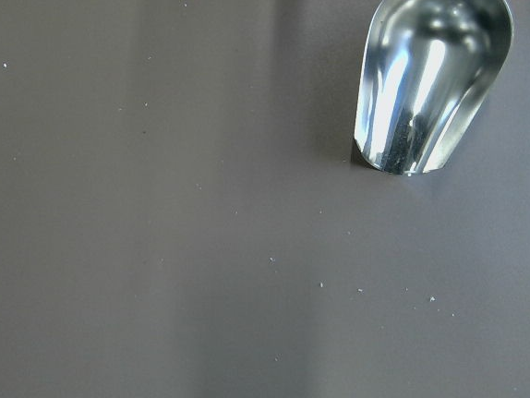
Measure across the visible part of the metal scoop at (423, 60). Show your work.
Real size ≈ 9.3 cm
Opposite edges: (369, 30), (485, 94)
Size in pixels = √((485 - 369)² + (94 - 30)²) = 132 px
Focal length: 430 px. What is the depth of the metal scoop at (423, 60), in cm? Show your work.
Distance from the camera = focal length × real size / size in pixels = 430 × 9.3 / 132 = 30.3 cm
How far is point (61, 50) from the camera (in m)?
0.387
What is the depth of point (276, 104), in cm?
35.1
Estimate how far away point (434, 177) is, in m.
0.325
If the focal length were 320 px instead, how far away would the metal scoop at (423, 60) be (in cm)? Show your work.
Distance from the camera = focal length × real size / size in pixels = 320 × 9.3 / 132 = 22.5 cm
